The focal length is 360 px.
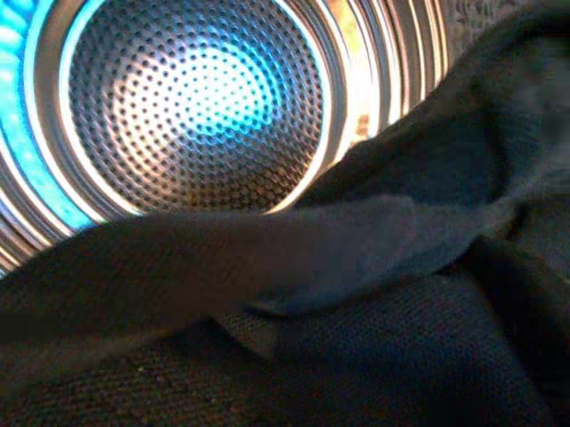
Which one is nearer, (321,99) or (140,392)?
(140,392)

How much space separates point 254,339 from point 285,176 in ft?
1.38

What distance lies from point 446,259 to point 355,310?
0.02 meters

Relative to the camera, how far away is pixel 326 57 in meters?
0.45

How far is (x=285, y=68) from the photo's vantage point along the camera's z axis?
447mm

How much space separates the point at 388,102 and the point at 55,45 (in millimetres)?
389

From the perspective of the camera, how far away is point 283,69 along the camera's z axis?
447mm

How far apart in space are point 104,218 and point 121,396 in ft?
1.43

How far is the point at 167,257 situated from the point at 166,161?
1.363ft

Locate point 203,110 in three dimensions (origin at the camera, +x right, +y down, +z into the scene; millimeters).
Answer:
(-102, -123, 438)

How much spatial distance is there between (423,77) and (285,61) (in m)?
0.17

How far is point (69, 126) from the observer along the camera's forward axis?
0.41 metres

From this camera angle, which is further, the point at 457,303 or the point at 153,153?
the point at 153,153

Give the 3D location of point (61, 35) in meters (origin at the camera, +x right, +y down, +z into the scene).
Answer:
(-0.239, -0.188, 0.381)

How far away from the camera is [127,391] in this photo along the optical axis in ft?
0.20

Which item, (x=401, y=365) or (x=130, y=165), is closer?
(x=401, y=365)

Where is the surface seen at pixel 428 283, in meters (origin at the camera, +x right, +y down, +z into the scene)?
(0.026, 0.013, 0.066)

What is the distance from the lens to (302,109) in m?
0.46

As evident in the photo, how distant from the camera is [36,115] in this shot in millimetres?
399

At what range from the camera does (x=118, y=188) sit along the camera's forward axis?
44.2 centimetres

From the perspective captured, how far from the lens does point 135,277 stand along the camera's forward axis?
5.4 centimetres
